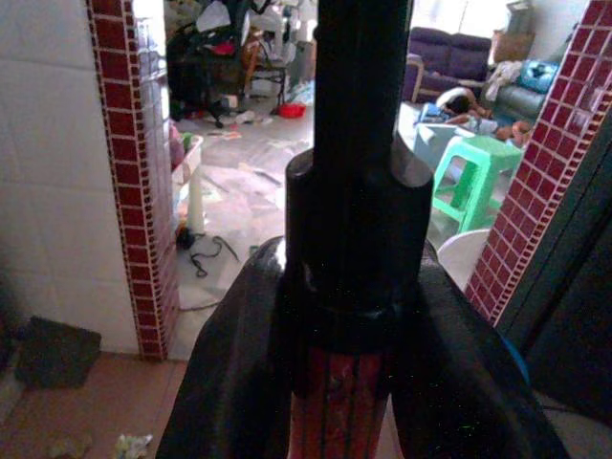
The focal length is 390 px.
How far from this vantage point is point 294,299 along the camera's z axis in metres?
0.069

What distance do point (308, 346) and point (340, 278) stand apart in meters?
0.016

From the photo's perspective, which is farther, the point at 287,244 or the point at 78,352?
the point at 78,352

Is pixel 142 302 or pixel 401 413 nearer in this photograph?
pixel 401 413

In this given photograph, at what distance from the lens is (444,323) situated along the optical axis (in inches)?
2.46

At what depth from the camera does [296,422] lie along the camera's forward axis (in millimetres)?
84

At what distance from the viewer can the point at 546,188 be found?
0.881 meters

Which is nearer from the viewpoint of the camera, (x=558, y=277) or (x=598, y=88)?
(x=598, y=88)

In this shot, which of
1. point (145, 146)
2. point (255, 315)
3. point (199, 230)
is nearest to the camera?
point (255, 315)

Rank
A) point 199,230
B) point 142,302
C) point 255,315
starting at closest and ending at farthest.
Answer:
point 255,315 < point 142,302 < point 199,230

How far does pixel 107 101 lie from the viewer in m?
0.700

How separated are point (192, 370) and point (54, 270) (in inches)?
40.24

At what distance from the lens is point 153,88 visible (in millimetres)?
771

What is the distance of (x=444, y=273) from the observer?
0.247ft

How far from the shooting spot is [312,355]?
71mm

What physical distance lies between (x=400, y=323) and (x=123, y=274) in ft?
3.129

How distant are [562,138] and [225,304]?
0.983m

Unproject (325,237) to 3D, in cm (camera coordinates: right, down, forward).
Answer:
(0.3, 0.2, 6.1)

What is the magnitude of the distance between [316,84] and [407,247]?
0.096 ft

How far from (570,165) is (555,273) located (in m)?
0.275

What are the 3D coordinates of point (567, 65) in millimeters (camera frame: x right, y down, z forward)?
(569, -358, 858)

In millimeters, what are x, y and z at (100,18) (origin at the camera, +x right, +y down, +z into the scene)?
(-340, -341, 634)

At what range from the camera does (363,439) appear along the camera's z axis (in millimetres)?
84
